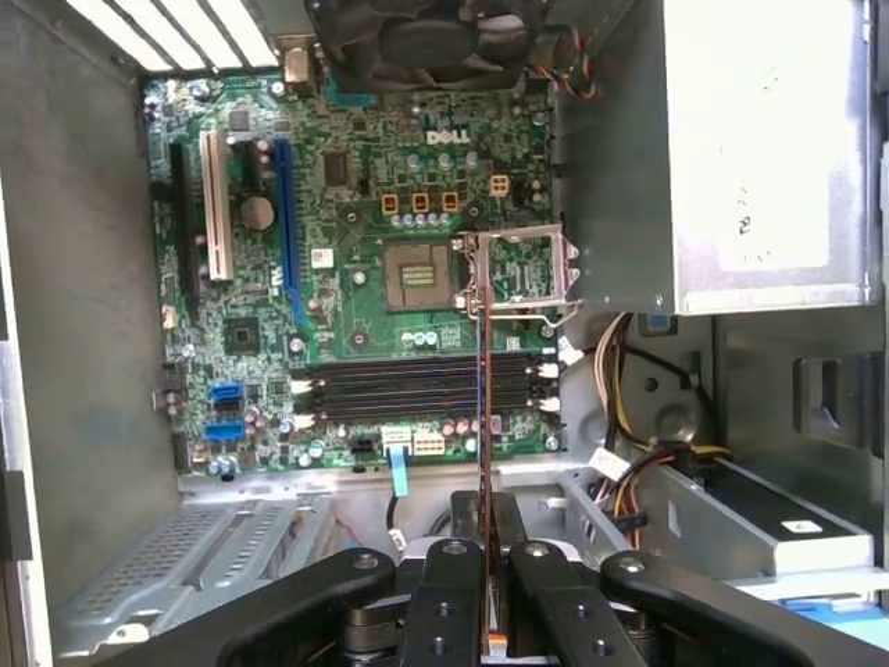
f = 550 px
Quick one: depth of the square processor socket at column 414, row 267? Its depth is about 33.9 centimeters.
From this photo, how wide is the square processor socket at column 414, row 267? About 4.0 centimeters across.
